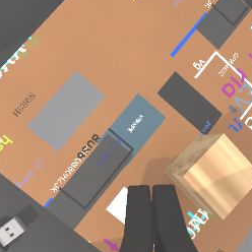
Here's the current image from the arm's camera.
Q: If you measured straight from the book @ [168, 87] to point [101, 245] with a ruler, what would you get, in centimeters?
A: Roughly 7.4 cm
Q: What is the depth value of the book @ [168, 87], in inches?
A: Roughly 5.7 in
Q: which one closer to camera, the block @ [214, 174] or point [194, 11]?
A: The block @ [214, 174]
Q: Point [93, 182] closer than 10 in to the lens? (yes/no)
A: Yes
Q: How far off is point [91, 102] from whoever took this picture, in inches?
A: Roughly 5.4 in
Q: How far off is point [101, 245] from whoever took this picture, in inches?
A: Roughly 5.3 in
